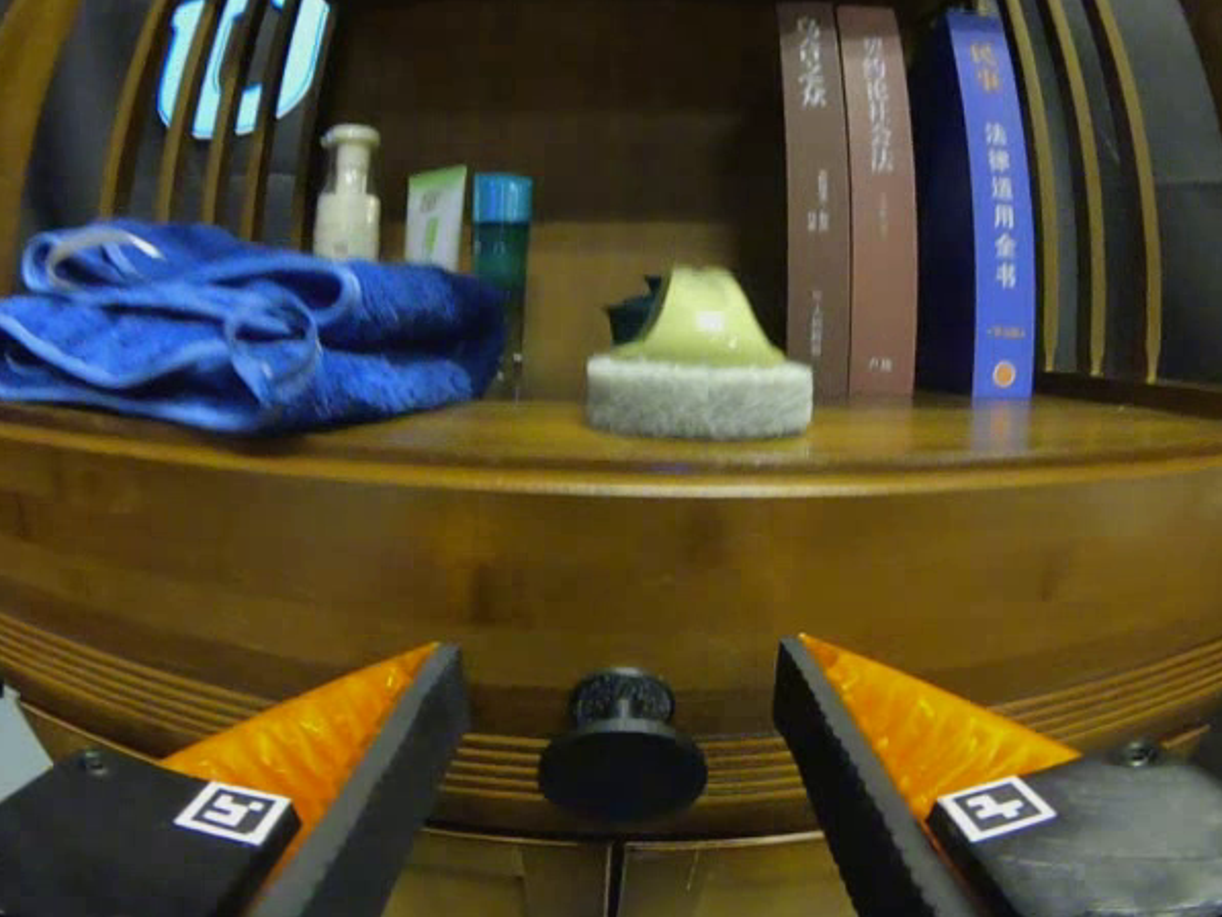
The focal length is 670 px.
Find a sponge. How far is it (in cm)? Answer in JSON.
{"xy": [696, 379], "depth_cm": 19.0}
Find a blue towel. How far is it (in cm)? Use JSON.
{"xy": [195, 328], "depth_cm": 16.8}
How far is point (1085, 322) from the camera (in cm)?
32.2
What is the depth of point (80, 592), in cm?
15.1
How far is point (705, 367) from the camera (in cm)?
19.4
